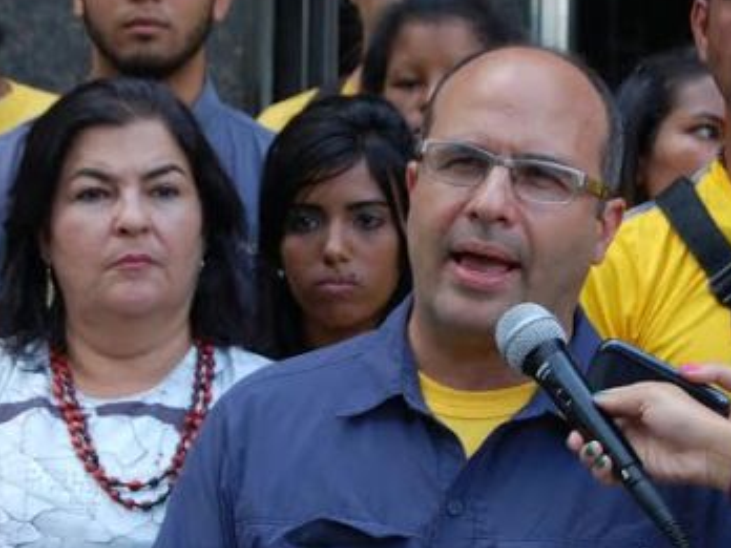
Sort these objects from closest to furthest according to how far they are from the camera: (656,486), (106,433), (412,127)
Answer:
(656,486) < (106,433) < (412,127)

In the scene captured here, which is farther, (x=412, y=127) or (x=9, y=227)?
(x=412, y=127)

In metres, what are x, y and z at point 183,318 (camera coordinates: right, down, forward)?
(-0.36, 0.09, 4.90)

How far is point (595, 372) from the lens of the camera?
3.76 m

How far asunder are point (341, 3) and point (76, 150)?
4.21 metres

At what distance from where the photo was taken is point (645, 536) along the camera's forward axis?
397 cm

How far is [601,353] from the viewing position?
3.75 metres

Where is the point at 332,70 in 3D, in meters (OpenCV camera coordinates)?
(-0.12, -0.73, 8.88)

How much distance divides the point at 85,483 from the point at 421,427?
77cm

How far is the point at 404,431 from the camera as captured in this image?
13.5 ft

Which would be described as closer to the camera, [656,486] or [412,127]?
[656,486]

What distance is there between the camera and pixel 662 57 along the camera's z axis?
6572 mm

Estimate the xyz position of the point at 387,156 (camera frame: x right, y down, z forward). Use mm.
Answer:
(50, -264, 5572)

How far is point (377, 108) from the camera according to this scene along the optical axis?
18.7 feet

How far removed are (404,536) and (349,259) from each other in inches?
60.6

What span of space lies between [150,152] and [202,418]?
58 cm

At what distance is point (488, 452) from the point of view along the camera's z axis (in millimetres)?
4036

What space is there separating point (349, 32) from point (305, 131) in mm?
3003

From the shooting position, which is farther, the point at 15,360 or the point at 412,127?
the point at 412,127

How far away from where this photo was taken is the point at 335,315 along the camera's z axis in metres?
5.48

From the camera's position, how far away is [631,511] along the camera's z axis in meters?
3.99

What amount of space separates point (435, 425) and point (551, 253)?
355mm

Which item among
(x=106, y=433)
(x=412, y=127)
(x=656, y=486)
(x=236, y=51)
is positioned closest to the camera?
(x=656, y=486)
